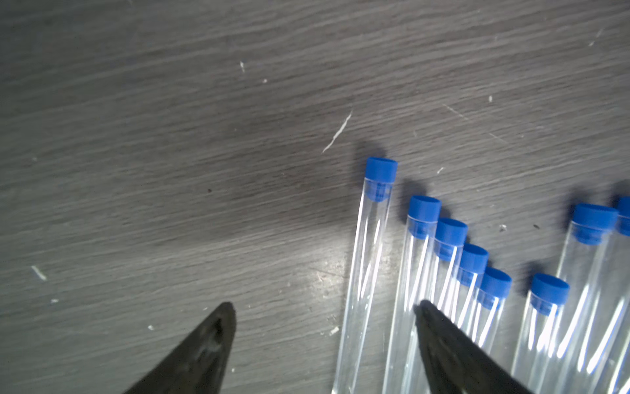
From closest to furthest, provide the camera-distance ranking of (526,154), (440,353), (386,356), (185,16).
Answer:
(440,353) → (185,16) → (526,154) → (386,356)

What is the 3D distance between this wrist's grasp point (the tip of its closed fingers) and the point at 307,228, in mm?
45

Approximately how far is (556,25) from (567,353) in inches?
7.75

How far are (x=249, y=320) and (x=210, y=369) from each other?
0.05 meters

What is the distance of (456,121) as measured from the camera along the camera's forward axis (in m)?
0.12

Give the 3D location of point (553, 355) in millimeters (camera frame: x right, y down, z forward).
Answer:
(165, 107, 153)

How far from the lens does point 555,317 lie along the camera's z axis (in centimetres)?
14.7

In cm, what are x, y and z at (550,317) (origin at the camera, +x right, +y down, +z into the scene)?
(15.5, 7.9, 14.6)

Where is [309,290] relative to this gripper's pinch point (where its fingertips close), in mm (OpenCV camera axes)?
(-5, 6, 40)

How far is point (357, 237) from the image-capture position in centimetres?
13.0

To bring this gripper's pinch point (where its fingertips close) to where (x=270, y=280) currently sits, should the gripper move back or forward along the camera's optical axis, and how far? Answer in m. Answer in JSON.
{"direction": "forward", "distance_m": 0.037}

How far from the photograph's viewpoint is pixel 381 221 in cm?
12.9

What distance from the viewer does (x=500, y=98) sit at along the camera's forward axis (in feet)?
0.39

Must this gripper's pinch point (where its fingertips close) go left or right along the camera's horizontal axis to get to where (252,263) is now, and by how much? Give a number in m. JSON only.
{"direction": "left", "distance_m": 0.038}

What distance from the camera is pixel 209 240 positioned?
126 millimetres

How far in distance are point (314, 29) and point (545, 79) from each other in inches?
4.89

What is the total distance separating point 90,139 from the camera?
11.2cm

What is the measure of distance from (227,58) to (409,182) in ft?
0.37

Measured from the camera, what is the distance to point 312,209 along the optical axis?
0.410ft

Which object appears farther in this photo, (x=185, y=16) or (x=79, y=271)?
(x=79, y=271)

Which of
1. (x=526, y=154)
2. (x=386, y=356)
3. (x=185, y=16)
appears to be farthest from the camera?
(x=386, y=356)

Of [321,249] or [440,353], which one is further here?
[321,249]

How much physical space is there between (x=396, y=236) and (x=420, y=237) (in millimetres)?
14

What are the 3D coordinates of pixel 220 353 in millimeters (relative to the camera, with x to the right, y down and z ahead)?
(-40, 62, 90)

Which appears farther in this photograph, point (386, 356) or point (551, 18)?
point (386, 356)

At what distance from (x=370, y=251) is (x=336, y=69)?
0.315 ft

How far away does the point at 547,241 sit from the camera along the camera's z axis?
5.34 inches
